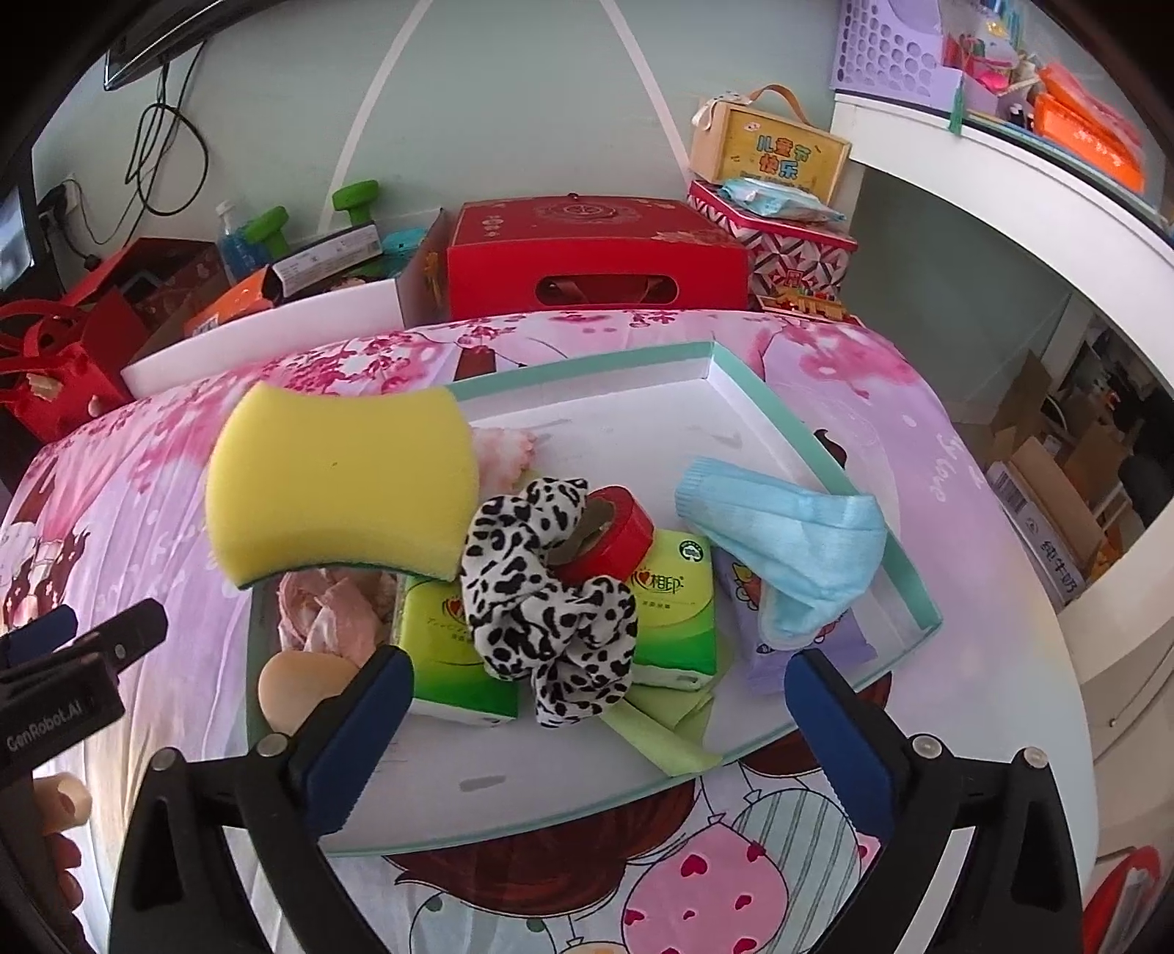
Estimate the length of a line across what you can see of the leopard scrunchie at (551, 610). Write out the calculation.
Physical size ≈ 7.4 cm
Opposite edges: (501, 494), (594, 716)
Size in the image = sqrt((594 - 501)^2 + (716 - 494)^2) = 241 px
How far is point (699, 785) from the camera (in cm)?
14.8
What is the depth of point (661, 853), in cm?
13.2
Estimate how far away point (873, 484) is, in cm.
24.5
